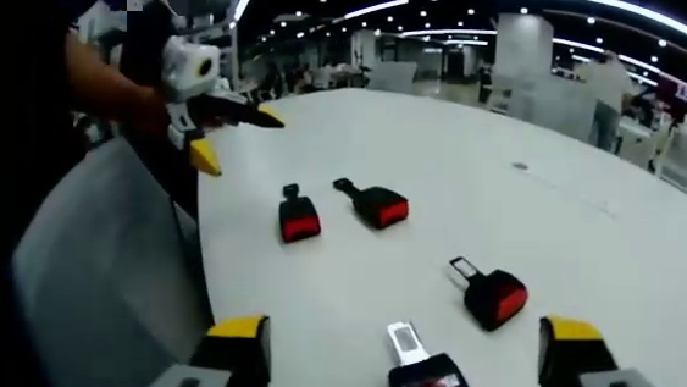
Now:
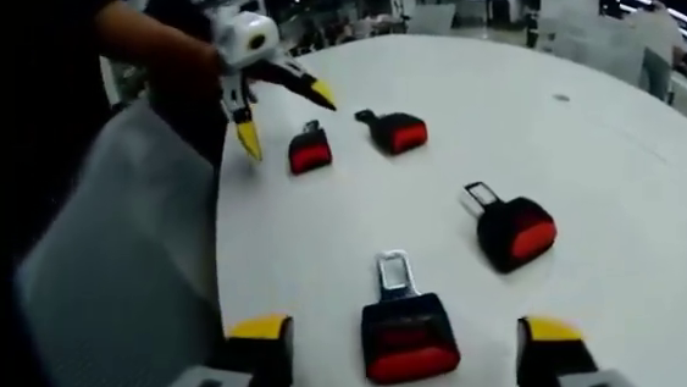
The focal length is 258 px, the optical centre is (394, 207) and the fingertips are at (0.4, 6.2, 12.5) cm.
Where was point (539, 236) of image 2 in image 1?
[516, 301]
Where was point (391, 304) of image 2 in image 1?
[411, 365]
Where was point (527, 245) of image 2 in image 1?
[508, 310]
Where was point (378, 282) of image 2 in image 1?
[393, 349]
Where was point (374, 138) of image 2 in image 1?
[357, 210]
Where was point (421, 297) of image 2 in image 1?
[434, 357]
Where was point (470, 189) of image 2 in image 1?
[454, 264]
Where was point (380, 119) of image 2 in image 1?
[361, 191]
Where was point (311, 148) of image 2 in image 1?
[301, 218]
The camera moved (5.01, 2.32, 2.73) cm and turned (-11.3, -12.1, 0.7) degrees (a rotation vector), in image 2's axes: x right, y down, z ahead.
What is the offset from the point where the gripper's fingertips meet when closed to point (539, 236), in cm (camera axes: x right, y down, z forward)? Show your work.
Match in image 1: (516, 301)
Lens distortion: too large to triangulate
Depth ≈ 15.7 cm
Right of the camera ≈ 10.0 cm
Down from the camera ≈ 2.0 cm
Offset = (right, down, depth) − fingertips = (10.0, 2.0, 15.7) − (0.4, 6.2, 12.5) = (9.6, -4.2, 3.2) cm
Would closing now pinch that exact spot? no
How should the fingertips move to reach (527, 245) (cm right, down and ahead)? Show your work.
Match in image 1: (508, 310)
Lens distortion: too large to triangulate
Depth ≈ 15.6 cm
Right of the camera ≈ 9.0 cm
Down from the camera ≈ 2.6 cm
Offset = (right, down, depth) − fingertips = (9.0, 2.6, 15.6) − (0.4, 6.2, 12.5) = (8.6, -3.6, 3.1) cm
Would closing now pinch that exact spot? no
